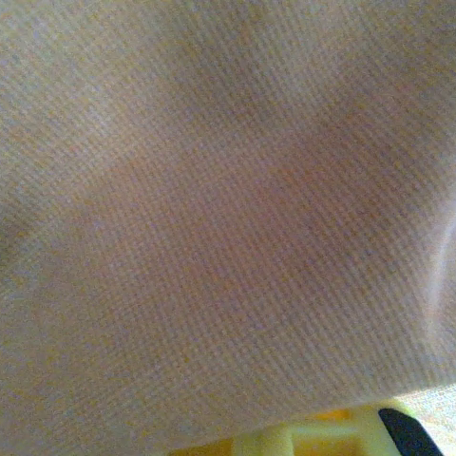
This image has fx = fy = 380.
What tool-frame translation puts the tip on the pants at <248, 209>? Answer in a sentence.
Move 0.3 centimetres to the left, 4.4 centimetres up and 0.3 centimetres back.

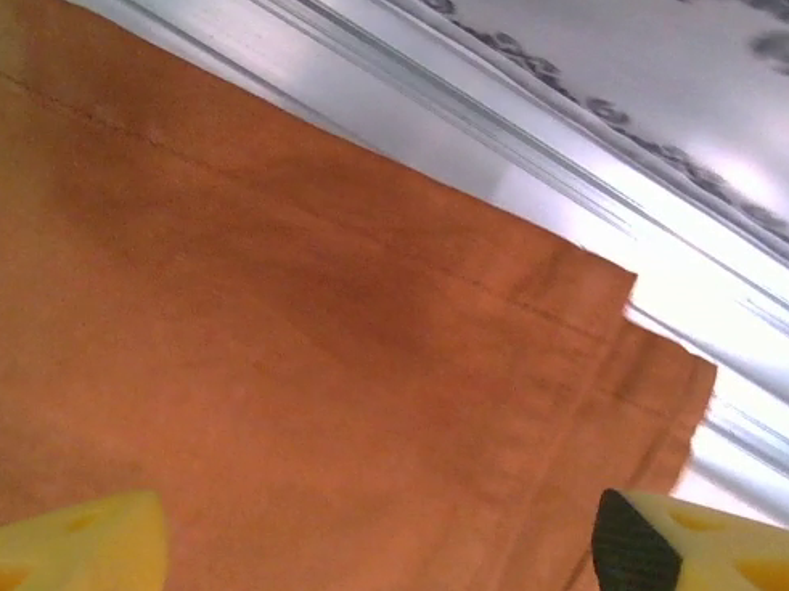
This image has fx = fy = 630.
What tool-frame translation puts the tip on the aluminium frame rail at <397, 68>? Answer in a sentence.
Move 0.4 centimetres to the right, 5.0 centimetres up and 11.5 centimetres forward.

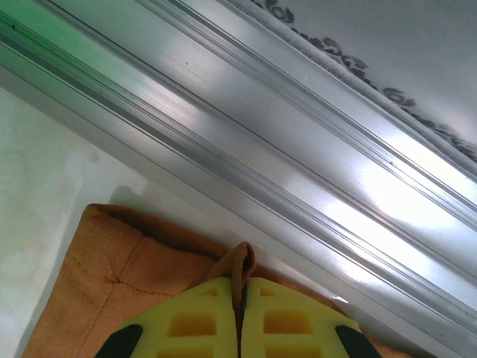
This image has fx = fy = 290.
What tool-frame translation puts the tip on the hem at <240, 261>? Answer in a sentence.
Move 0.0 centimetres to the left, 1.4 centimetres up and 0.1 centimetres back.

